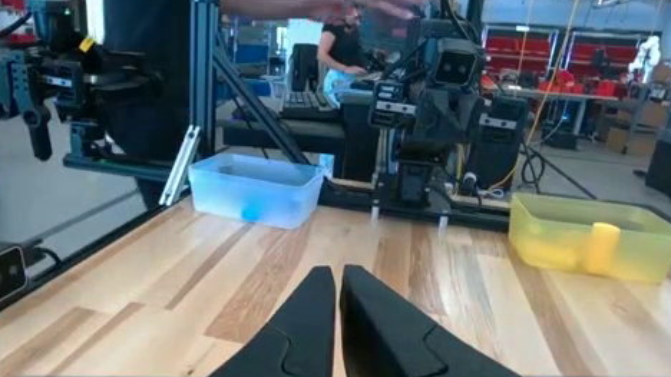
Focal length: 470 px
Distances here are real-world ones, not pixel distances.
The estimated distance from pixel (81, 123) to pixel (496, 145) is sixty-nine centimetres.
The estimated depth of pixel (634, 83) from the camera is four hundred thirty-nine centimetres.
Pixel (88, 128) appears at a camera distance of eighty-two centimetres.
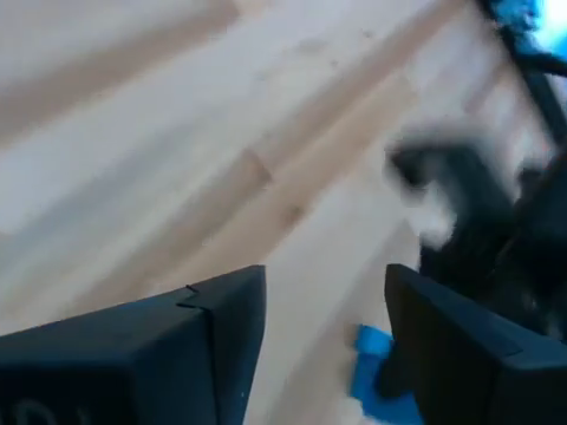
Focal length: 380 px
The estimated distance from pixel (156, 266) to pixel (357, 26) is thirty-six centimetres.
The estimated depth of pixel (523, 202) from the camera is eighteen centimetres.
Pixel (147, 241) appears at a camera distance of twenty-eight centimetres.
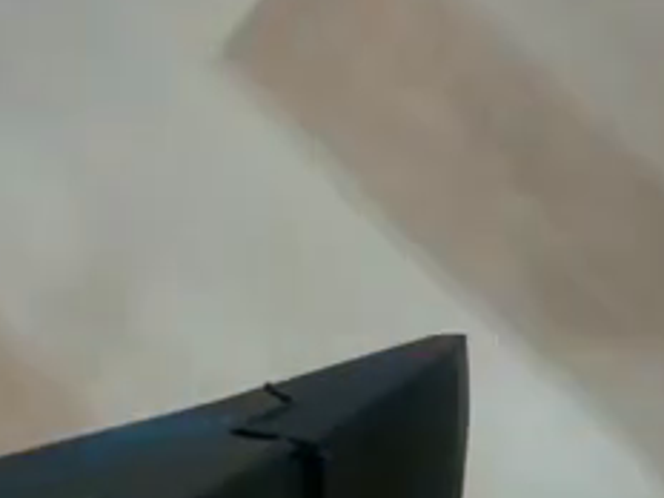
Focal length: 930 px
The estimated distance from pixel (476, 339) to pixel (399, 456) is thirteen centimetres.
The estimated depth of pixel (75, 356) from the camera is twenty-five centimetres.
Pixel (399, 456) appears at a camera distance of eight centimetres.
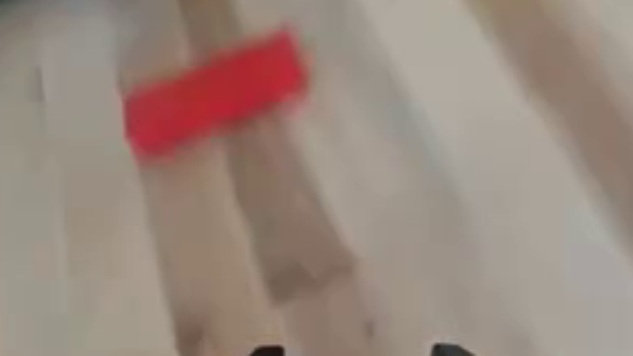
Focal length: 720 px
The estimated distance from pixel (65, 29) to pixel (142, 350) is twenty-two centimetres.
The estimated depth of pixel (388, 98) from the camera is thirty-two centimetres.
Pixel (468, 281) appears at a camera distance of twenty-seven centimetres.
